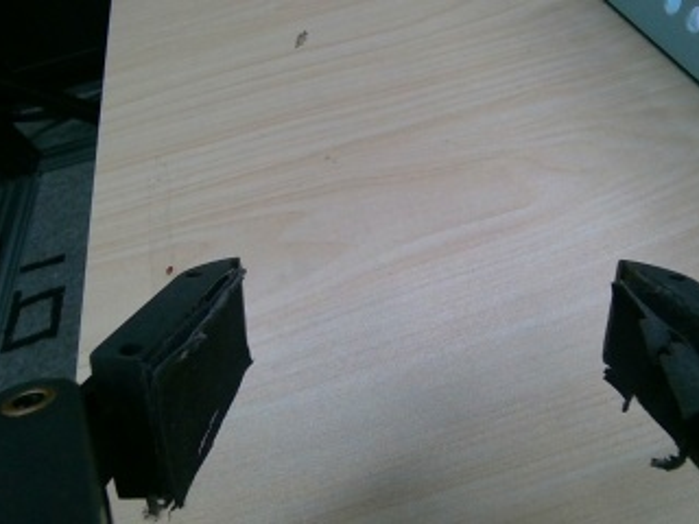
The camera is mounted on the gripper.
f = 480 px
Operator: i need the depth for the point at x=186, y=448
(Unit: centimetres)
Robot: 7.7 centimetres
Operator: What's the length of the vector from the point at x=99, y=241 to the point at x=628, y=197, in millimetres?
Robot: 213 millimetres
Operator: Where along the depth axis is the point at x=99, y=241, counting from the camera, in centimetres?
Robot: 20.7 centimetres
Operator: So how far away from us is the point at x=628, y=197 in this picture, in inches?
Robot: 6.7 inches
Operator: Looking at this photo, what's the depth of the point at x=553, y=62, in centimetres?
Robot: 21.8 centimetres
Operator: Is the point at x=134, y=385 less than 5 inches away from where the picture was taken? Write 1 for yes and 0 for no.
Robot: 1
